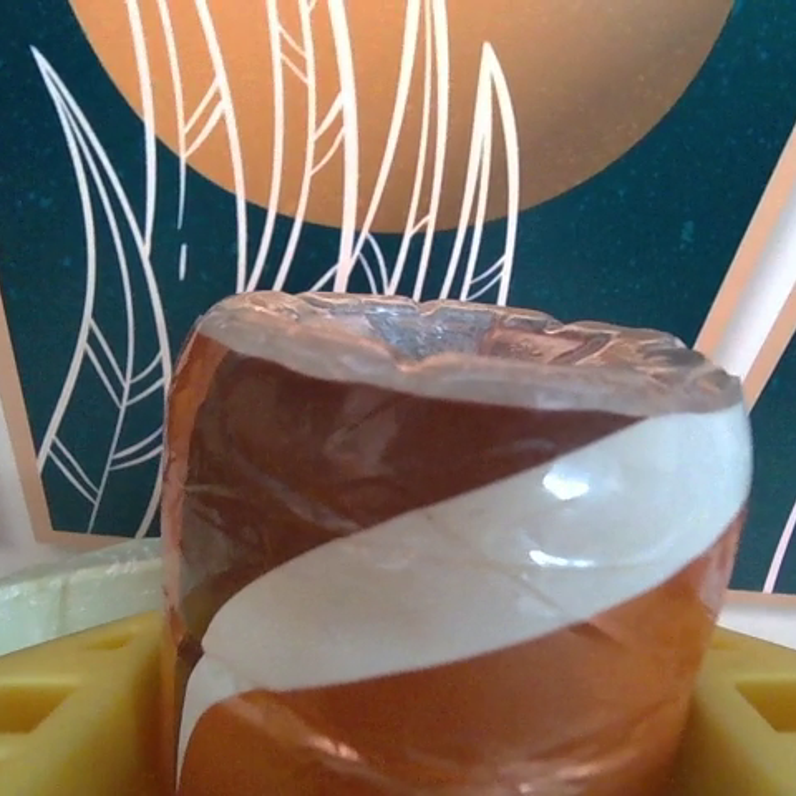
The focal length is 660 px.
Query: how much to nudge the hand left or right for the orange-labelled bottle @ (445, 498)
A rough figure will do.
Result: Right: 3 mm
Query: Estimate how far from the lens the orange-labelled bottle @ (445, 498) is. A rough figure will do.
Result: 52 mm
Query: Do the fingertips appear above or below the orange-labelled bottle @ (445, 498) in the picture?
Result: Below
